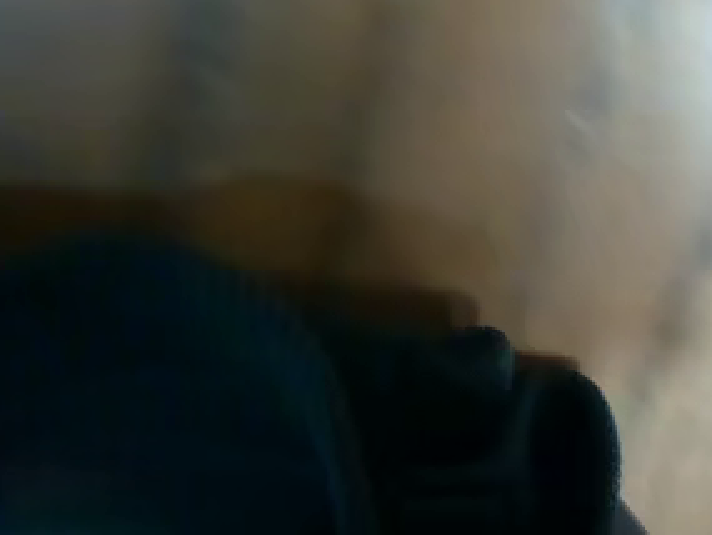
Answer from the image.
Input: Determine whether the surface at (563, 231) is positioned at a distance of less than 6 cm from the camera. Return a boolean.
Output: false
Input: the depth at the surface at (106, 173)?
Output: roughly 7.6 cm
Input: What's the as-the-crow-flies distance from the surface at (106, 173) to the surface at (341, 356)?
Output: roughly 2.8 cm
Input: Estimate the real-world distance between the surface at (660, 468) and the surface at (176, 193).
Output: roughly 6.0 cm
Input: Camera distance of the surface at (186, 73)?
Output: roughly 7.0 cm
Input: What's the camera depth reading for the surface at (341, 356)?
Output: roughly 8.4 cm
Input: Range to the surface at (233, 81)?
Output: roughly 7.0 cm
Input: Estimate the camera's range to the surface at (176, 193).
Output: roughly 7.6 cm
